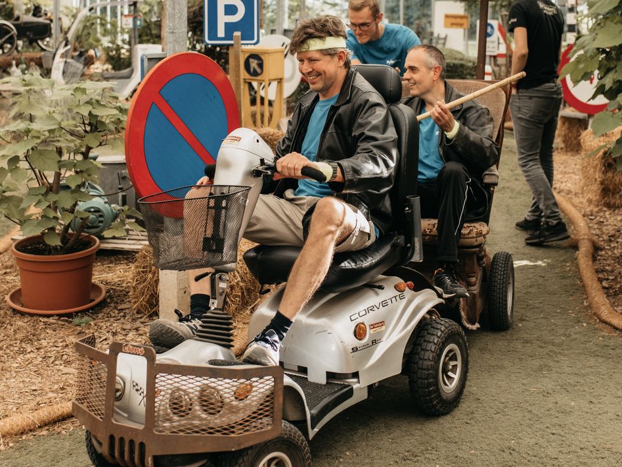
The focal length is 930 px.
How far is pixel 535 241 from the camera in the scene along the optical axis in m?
6.52

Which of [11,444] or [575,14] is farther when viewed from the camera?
[575,14]

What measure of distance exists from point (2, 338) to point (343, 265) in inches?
82.0

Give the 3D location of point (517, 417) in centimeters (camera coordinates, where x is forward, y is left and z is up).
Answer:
(368, -82, -73)

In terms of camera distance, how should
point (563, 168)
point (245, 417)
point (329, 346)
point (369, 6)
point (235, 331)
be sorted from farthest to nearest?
point (563, 168) > point (369, 6) > point (235, 331) > point (329, 346) > point (245, 417)

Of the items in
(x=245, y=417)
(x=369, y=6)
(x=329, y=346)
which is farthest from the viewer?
(x=369, y=6)

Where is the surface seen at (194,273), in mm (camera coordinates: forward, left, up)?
(3373, 423, -144)

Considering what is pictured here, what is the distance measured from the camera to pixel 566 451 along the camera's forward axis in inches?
132

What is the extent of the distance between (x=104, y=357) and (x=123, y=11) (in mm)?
32721

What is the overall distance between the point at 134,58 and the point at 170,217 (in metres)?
13.5

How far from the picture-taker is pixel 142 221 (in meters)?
5.40

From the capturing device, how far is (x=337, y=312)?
3.35 metres

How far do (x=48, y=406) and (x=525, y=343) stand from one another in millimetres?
2319

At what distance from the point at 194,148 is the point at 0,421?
1.47 m

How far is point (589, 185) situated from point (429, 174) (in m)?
3.57

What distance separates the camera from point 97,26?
2000cm

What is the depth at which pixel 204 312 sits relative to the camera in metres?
3.23

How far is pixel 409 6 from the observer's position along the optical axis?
31.0m

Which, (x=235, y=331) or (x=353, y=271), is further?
(x=235, y=331)

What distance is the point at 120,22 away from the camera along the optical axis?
2117cm

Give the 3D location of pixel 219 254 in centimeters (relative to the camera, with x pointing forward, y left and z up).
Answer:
(287, 28, -7)

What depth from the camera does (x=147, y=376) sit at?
2576 millimetres

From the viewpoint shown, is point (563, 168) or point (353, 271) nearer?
point (353, 271)
